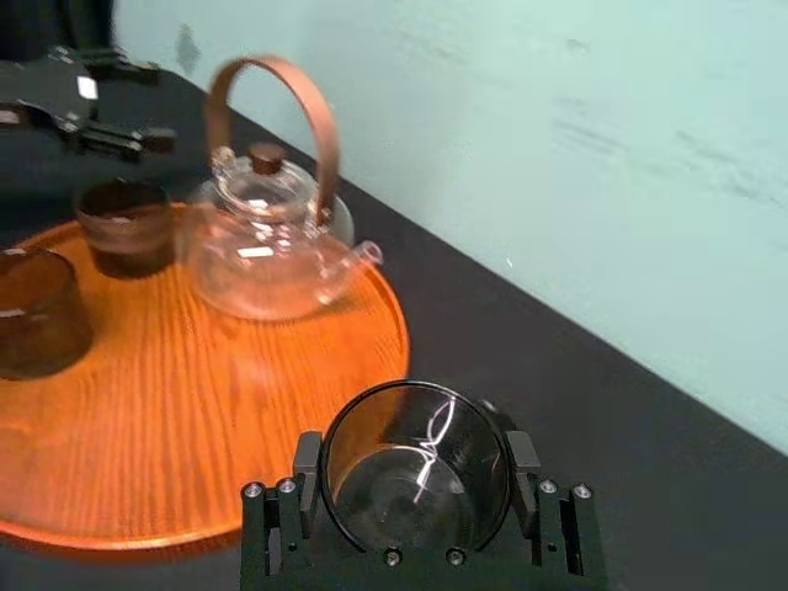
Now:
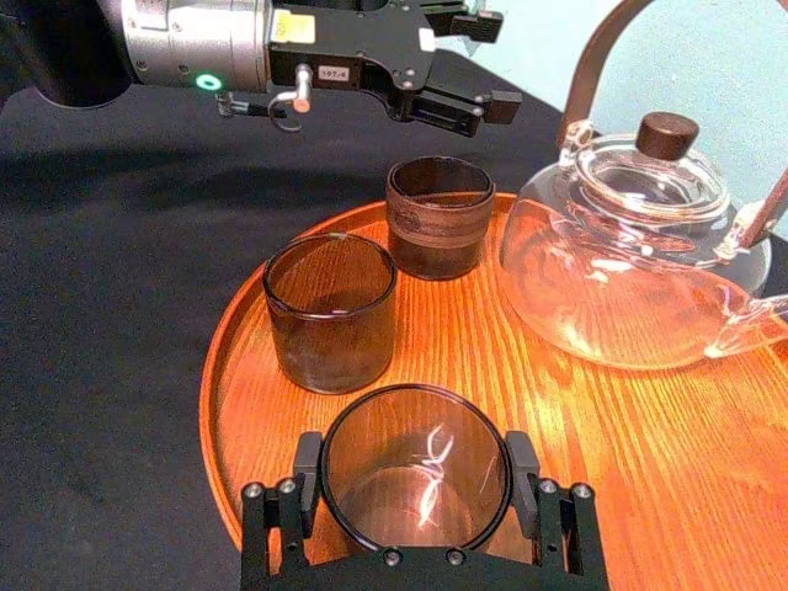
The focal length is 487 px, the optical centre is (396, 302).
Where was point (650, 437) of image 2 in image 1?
[289, 361]
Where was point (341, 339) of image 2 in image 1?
[31, 332]
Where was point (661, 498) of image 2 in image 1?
[290, 395]
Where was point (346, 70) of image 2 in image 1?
[12, 114]
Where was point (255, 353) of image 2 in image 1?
out of view
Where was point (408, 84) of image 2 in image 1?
[70, 126]
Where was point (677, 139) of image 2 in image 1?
[273, 163]
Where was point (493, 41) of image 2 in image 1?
[157, 84]
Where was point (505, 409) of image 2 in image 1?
[186, 363]
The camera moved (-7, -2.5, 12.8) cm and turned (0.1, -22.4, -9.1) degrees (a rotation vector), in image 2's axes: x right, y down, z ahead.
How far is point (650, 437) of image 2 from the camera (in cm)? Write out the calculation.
In image 1: (289, 361)
Lens distortion: small
Without the rotation = (289, 361) rotated by (-0.1, 22.4, 9.1) degrees = (473, 359)
Shift in x = 473 − 650 = -177 px
Pixels from centre = 473 − 396 = 77 px
Depth = (focal length × move right − pixels from centre × move ahead) ÷ shift = (487 × (-7) − 77 × 12.8) ÷ (-177) = (-3409 − 985.6) ÷ (-177) = -4394.6 ÷ (-177) = 24.8 cm
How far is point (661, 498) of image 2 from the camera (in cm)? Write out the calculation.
In image 1: (290, 395)
Lens distortion: small
Without the rotation = (290, 395) rotated by (-0.1, 22.4, 9.1) degrees = (469, 392)
Shift in x = 469 − 661 = -192 px
Pixels from centre = 469 − 396 = 73 px
Depth = (focal length × move right − pixels from centre × move ahead) ÷ shift = (487 × (-7) − 73 × 12.8) ÷ (-192) = (-3409 − 934.4) ÷ (-192) = -4343.4 ÷ (-192) = 22.6 cm
